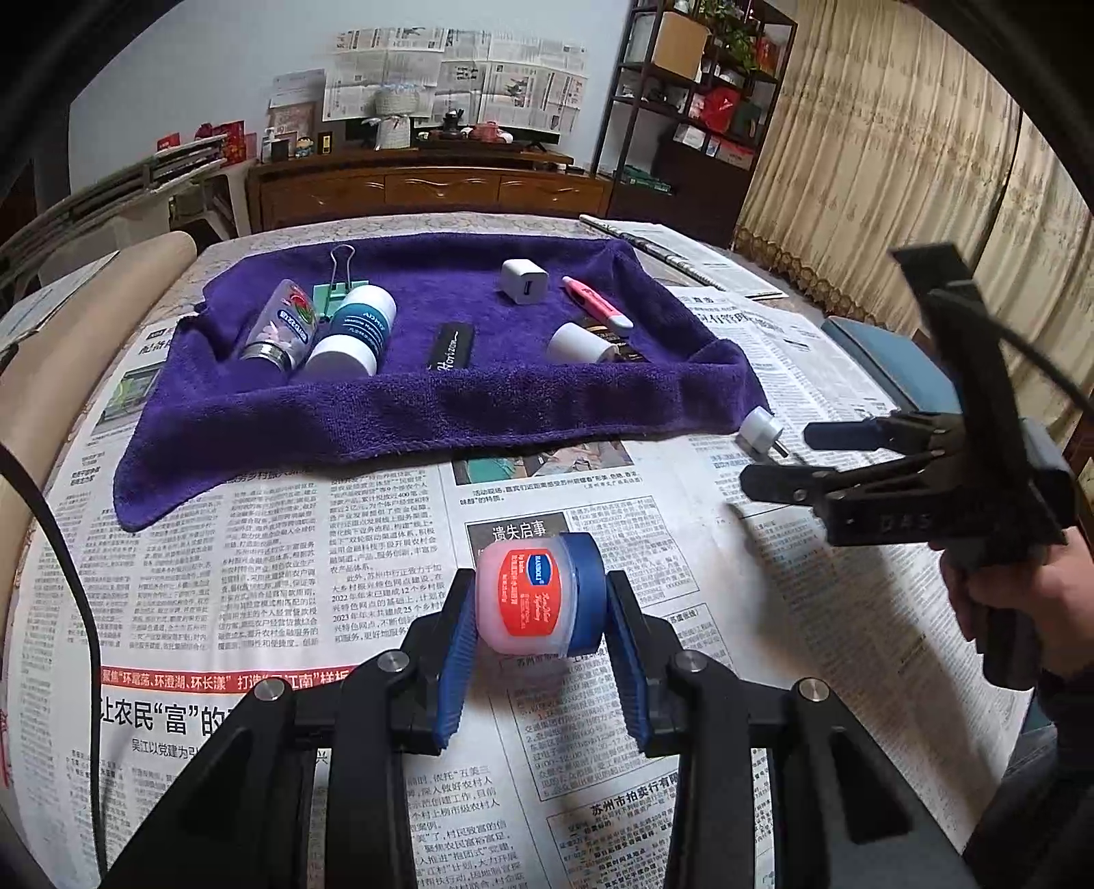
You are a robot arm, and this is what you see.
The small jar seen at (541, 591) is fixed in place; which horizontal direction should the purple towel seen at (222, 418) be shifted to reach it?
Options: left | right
right
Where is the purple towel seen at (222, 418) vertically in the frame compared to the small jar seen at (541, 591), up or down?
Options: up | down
up
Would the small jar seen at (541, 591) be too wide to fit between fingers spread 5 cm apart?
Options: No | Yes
No
